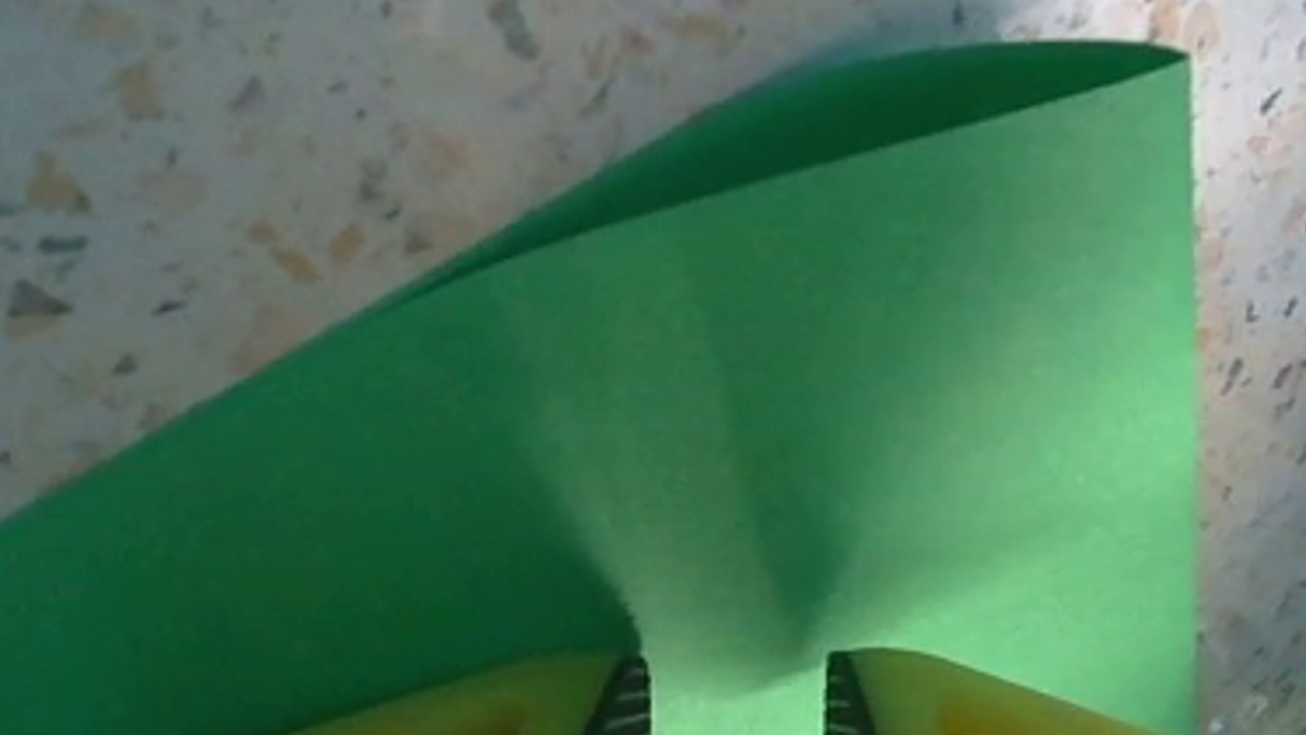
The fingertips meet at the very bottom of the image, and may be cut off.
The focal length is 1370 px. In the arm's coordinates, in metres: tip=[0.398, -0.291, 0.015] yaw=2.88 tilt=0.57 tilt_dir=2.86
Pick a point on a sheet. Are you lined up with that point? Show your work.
Sheet: pixel (884, 316)
Going straight down, the gripper lands at: (715, 696)
Gap right in the image ≈ 0.011 m
Gap up in the image ≈ 0.028 m
Image right, in the arm's axes = (cos(yaw), sin(yaw)) = (cos(2.88), sin(2.88)) = (-0.966, 0.259)
Image up, in the arm's axes = (-sin(yaw), cos(yaw)) = (-0.259, -0.966)
Move = gap right × image right + gap up × image up = 0.011 × (-0.966, 0.259) + 0.028 × (-0.259, -0.966) = (-0.018, -0.024) m
Goal = tip + move = (0.398, -0.291) + (-0.018, -0.024) = (0.380, -0.315) m
Length of the move = √((-0.018)² + (-0.024)²) = 0.030 m
Lined up (within 0.02 m)? 0.030 ≥ 0.02, so no
